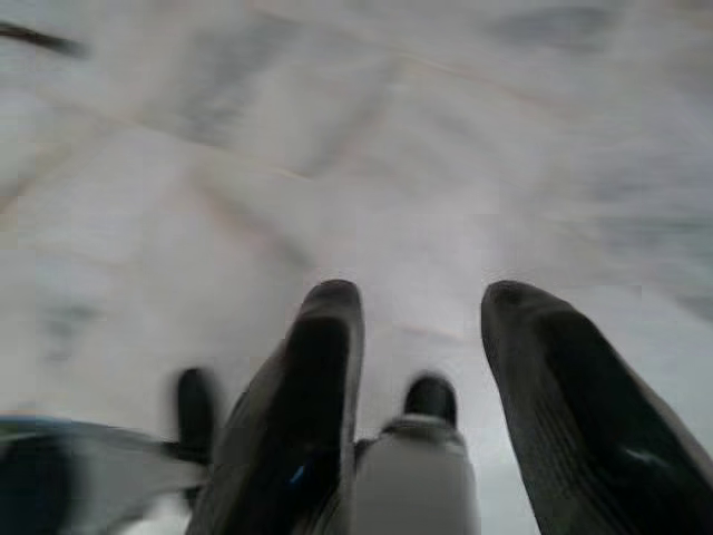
From the camera, how far is the spot at <517, 447>?

Roughly 8.3 centimeters.

From the camera, how far is the spot at <159, 167>?

Roughly 75.5 centimeters.

From the camera, how far is the spot at <294, 104>?

Roughly 74.4 centimeters.

From the camera, how far is the spot at <15, 190>?

Roughly 78.2 centimeters.

From the camera, how far is the spot at <650, 41>?

Roughly 74.3 centimeters.

